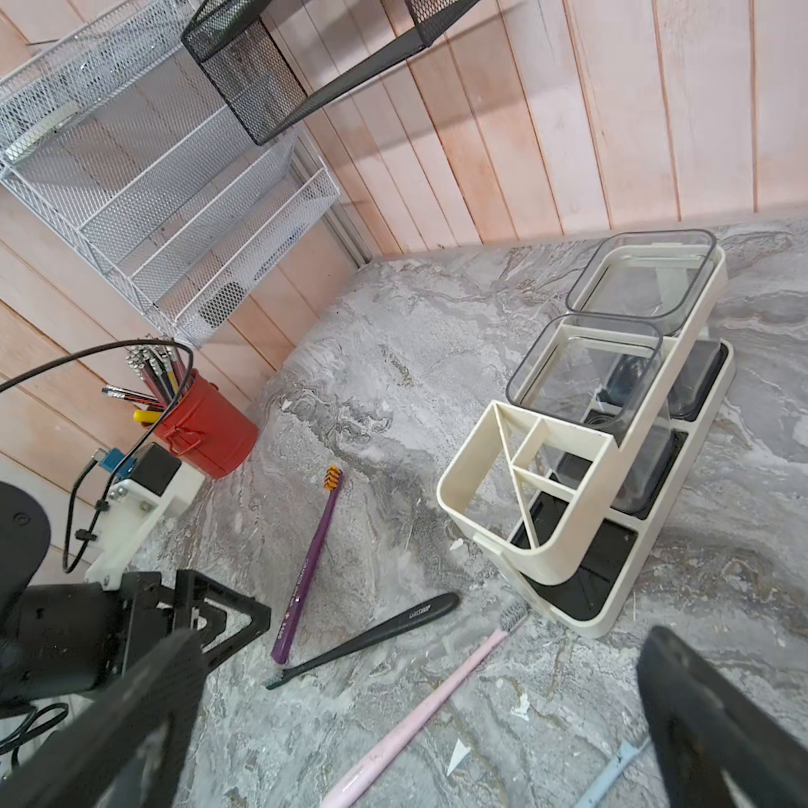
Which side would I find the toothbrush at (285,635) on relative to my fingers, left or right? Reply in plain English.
It's left for the toothbrush at (285,635).
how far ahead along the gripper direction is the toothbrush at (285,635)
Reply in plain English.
0.215 metres.
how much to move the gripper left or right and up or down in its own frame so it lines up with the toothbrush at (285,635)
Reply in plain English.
Shift 0.128 metres left and 0.276 metres down.
